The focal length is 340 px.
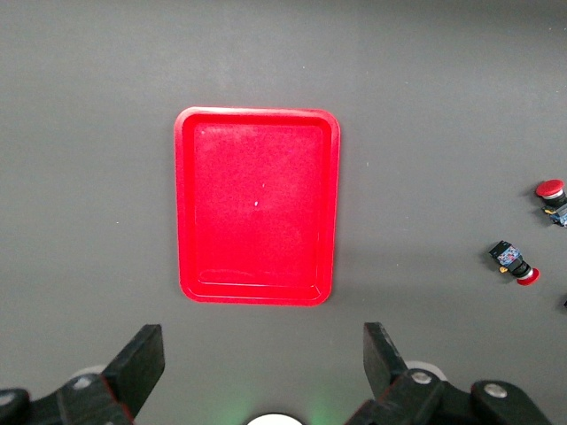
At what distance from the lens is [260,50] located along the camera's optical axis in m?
0.547

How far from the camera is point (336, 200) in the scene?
0.582 metres

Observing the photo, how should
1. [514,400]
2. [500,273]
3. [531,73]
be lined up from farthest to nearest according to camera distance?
[500,273] > [531,73] > [514,400]

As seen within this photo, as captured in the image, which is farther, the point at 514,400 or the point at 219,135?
the point at 219,135

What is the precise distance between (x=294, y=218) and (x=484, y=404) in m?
0.513

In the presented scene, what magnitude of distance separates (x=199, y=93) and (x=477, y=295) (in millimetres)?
606

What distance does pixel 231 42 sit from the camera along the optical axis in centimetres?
54.6

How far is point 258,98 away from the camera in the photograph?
563 millimetres

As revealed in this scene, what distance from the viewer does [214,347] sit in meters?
0.656

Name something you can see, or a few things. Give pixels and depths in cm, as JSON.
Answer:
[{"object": "red tray", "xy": [258, 203], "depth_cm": 59.8}]

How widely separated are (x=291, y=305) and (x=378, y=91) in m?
0.391

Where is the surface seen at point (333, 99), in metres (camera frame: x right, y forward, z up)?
(0.077, 0.561, 0.191)

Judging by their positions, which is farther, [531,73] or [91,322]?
[91,322]

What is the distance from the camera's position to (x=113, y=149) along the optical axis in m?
0.584

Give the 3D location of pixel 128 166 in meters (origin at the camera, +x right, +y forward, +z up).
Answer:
(-0.271, 0.590, 0.087)

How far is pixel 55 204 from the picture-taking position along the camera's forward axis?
1.989 ft

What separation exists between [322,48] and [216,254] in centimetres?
39.1

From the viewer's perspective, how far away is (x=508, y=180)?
1.906 feet
